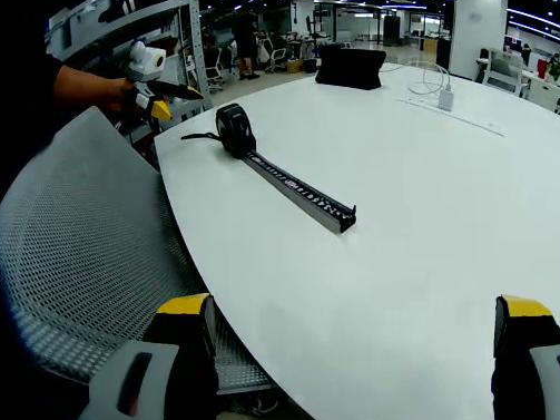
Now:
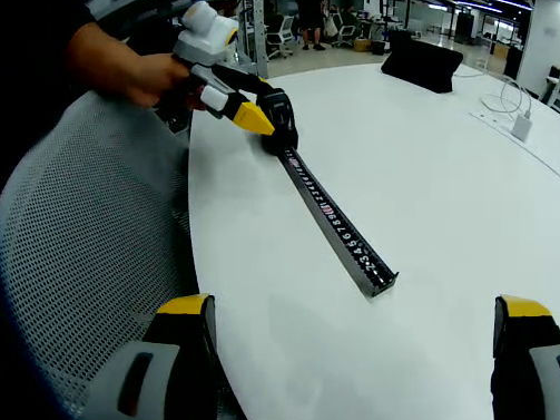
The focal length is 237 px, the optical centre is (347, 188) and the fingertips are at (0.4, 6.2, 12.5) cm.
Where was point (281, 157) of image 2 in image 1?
[244, 159]
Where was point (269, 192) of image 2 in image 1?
[241, 186]
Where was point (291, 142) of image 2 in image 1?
[250, 145]
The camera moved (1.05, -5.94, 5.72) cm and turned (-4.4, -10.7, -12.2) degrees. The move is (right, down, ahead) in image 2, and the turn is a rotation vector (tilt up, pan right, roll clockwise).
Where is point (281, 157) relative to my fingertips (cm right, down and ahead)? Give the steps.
Same point in image 1: (244, 159)
Lens distortion: too large to triangulate
Depth ≈ 32.2 cm
Right of the camera ≈ -9.4 cm
Down from the camera ≈ -4.3 cm
Offset = (right, down, depth) − fingertips = (-9.4, -4.3, 32.2) − (0.4, 6.2, 12.5) = (-9.8, -10.5, 19.7) cm
Would closing now pinch that exact spot? no
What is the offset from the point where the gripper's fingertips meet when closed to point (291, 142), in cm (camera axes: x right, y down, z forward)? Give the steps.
Same point in image 1: (250, 145)
Lens distortion: too large to triangulate
Depth ≈ 33.0 cm
Right of the camera ≈ -8.1 cm
Down from the camera ≈ -6.7 cm
Offset = (right, down, depth) − fingertips = (-8.1, -6.7, 33.0) − (0.4, 6.2, 12.5) = (-8.5, -12.9, 20.5) cm
Would closing now pinch that exact spot? no
